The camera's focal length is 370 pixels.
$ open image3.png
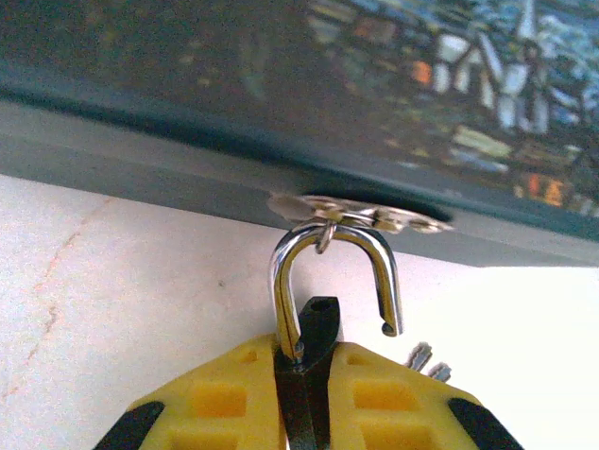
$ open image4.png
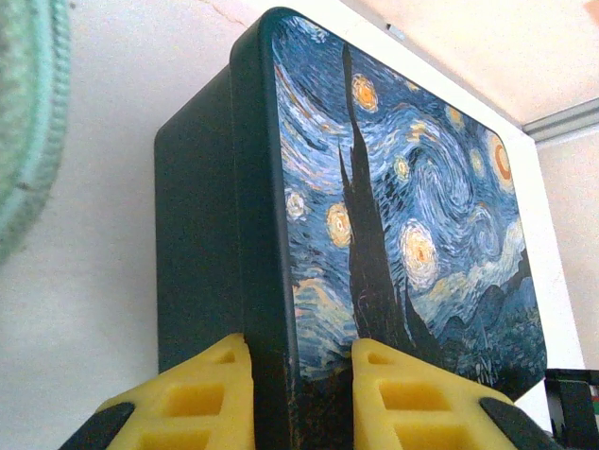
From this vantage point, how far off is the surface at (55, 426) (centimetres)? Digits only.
10.8

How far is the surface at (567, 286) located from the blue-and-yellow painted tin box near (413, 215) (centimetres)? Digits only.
60.4

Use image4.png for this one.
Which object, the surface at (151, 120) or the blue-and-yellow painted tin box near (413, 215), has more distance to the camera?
surface at (151, 120)

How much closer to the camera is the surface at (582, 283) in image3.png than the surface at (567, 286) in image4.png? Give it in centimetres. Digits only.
42.9

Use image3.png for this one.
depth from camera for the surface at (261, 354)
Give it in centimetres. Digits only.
8.2

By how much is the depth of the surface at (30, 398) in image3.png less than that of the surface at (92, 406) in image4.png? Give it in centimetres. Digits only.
2.2

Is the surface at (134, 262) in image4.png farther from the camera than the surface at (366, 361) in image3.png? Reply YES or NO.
YES

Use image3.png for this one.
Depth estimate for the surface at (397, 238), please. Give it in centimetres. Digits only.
10.2

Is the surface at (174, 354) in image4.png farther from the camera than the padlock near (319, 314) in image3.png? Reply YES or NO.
YES

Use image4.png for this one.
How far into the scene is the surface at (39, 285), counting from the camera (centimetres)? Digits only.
11.2

